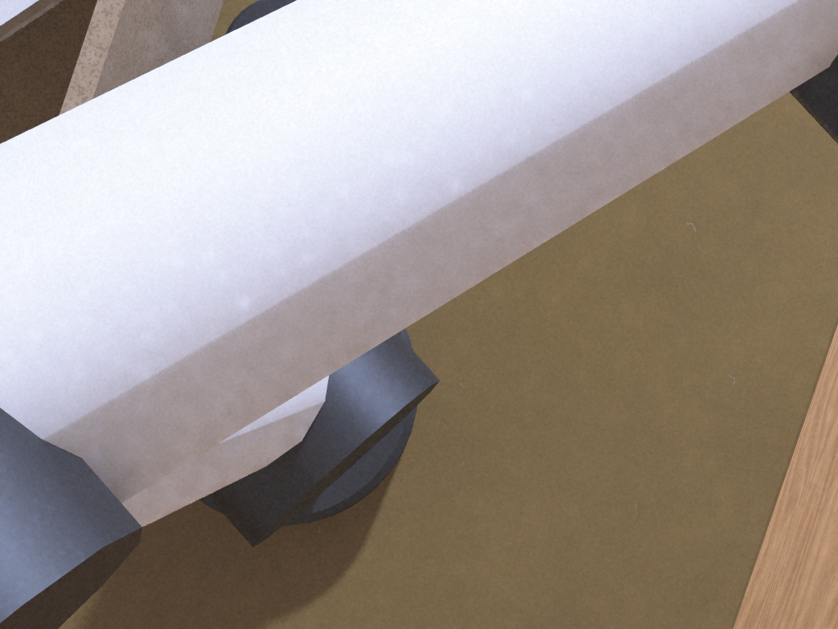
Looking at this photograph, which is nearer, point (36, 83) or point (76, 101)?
point (76, 101)

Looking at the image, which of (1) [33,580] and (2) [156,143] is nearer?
(1) [33,580]

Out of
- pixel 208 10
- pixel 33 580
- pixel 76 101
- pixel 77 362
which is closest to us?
pixel 33 580

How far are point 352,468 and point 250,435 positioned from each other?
1.016 ft

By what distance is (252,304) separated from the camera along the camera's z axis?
39.6cm

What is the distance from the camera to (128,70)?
2.703 feet

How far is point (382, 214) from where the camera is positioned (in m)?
0.41

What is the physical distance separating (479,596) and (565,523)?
0.06 m

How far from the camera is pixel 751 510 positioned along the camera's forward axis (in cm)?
97.4

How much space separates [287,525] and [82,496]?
0.58 meters

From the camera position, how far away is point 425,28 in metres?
0.43

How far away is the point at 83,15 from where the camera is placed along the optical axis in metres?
1.00

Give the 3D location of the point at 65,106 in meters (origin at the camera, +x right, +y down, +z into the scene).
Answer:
(-0.149, -0.087, 0.771)

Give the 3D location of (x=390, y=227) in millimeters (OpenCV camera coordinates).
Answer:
(-6, -20, 415)

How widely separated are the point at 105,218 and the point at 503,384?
0.61 meters

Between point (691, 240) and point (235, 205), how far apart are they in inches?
24.55

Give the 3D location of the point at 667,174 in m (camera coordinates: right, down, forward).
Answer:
(0.135, -0.076, 0.993)

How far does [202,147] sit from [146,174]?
14 mm

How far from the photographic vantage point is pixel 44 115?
0.99m

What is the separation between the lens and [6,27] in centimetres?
92.6

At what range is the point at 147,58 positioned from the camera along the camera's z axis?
85.5 cm

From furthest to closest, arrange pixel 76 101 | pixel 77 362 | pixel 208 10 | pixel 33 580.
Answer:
pixel 208 10 → pixel 76 101 → pixel 77 362 → pixel 33 580

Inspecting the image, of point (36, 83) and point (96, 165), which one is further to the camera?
point (36, 83)
